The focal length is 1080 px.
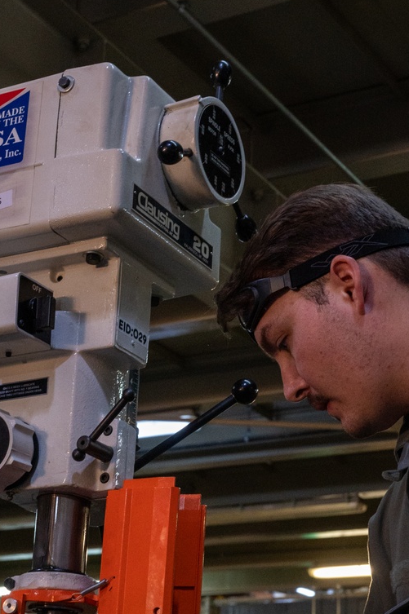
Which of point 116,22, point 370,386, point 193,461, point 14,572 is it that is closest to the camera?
point 370,386

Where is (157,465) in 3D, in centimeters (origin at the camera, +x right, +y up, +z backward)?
(-28, -95, -642)

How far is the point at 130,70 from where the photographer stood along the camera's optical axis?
2.98 m

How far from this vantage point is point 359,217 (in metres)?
1.35

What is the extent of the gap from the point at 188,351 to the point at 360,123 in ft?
6.06

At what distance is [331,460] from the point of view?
6.40 meters

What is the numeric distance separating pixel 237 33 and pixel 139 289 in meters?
1.97

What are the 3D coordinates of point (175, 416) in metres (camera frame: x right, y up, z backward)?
(-0.15, -0.57, -5.62)

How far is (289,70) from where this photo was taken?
11.2 feet

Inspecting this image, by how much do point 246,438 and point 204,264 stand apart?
450 centimetres

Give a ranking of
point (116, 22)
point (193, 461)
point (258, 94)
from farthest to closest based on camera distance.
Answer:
point (193, 461) → point (258, 94) → point (116, 22)

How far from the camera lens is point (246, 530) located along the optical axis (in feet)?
25.7

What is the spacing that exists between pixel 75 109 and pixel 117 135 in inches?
2.8

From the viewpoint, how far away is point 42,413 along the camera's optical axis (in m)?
1.37

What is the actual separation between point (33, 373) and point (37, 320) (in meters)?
0.08

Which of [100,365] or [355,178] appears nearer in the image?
[100,365]

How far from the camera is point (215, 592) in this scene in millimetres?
8897

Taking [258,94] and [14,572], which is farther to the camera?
[14,572]

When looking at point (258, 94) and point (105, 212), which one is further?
point (258, 94)

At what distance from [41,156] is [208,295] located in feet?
1.45

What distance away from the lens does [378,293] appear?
1.29 metres

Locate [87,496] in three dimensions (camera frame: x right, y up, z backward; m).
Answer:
(-0.15, -0.24, -1.35)

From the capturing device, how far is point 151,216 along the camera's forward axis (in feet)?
4.67
